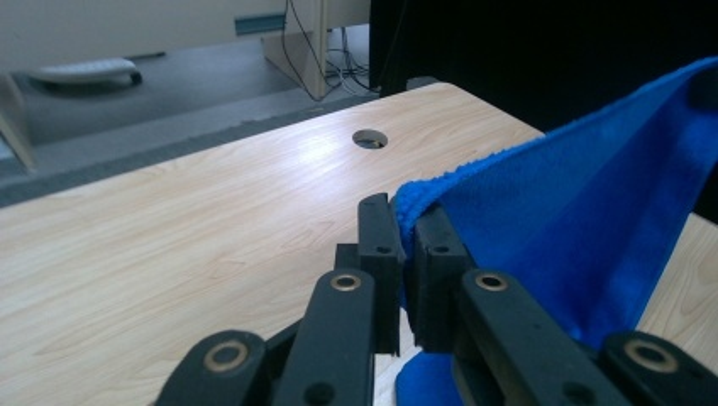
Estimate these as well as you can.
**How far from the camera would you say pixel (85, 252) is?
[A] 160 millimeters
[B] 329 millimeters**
[B] 329 millimeters

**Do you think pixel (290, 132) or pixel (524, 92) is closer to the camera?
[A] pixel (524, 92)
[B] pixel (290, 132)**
[B] pixel (290, 132)

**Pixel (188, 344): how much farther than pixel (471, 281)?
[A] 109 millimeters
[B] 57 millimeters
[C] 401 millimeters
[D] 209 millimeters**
[D] 209 millimeters

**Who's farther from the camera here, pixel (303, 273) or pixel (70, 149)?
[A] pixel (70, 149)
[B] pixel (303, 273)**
[A] pixel (70, 149)

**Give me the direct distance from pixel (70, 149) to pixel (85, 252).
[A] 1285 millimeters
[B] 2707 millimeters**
[A] 1285 millimeters

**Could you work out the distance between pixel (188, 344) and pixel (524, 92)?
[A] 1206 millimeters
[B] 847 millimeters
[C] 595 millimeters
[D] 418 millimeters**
[A] 1206 millimeters

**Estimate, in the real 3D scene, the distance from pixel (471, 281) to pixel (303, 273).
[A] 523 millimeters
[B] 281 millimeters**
[B] 281 millimeters

